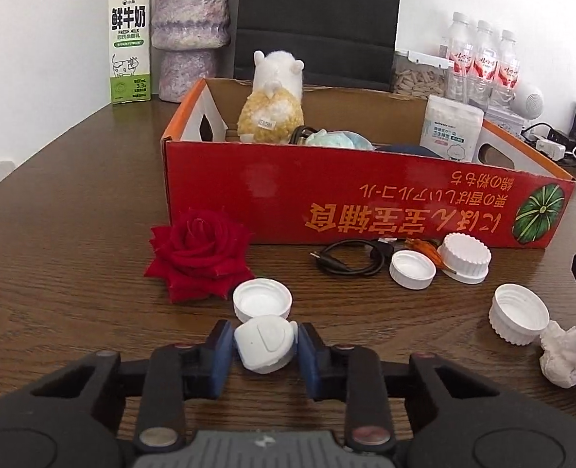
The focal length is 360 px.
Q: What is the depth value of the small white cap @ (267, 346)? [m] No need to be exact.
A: 0.15m
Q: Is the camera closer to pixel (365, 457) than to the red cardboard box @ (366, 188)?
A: yes
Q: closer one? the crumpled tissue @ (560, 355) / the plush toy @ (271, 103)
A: the crumpled tissue
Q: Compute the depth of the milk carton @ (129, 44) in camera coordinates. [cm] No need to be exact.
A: 51cm
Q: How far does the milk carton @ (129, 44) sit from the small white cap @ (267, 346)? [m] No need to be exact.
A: 0.57m
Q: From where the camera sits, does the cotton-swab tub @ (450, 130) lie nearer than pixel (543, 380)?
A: no
